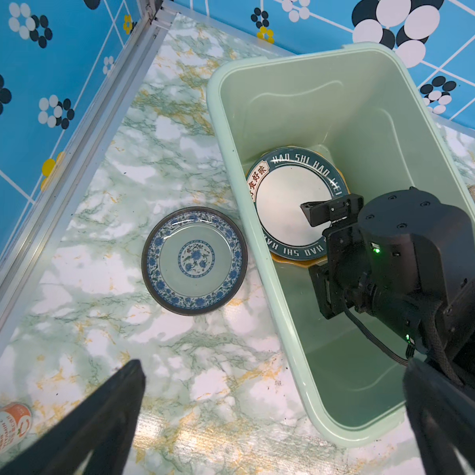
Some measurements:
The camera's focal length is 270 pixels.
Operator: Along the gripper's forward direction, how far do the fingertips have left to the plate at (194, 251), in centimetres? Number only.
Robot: 28.9
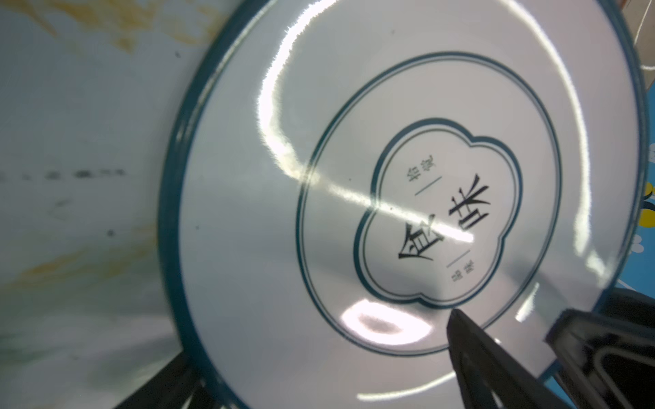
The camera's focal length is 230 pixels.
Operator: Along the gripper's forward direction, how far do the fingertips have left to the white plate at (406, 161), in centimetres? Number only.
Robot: 2.0
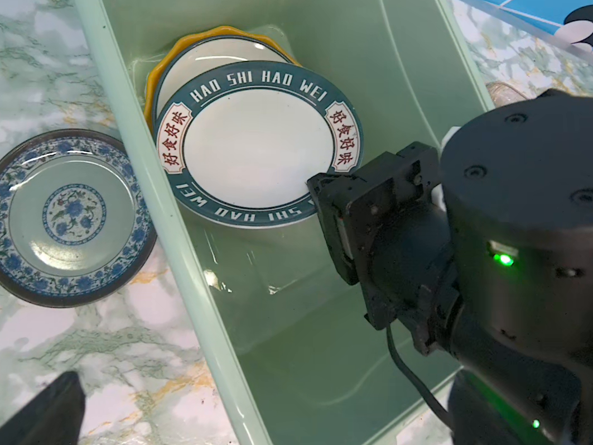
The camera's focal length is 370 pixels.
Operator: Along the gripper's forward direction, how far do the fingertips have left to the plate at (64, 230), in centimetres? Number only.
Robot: 23.1
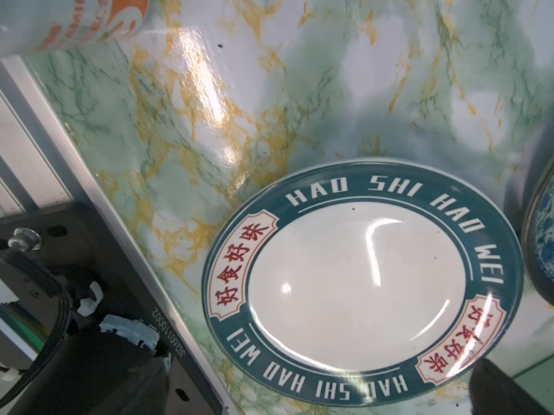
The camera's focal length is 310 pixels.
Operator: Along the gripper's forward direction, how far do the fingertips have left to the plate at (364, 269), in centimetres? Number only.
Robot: 9.1
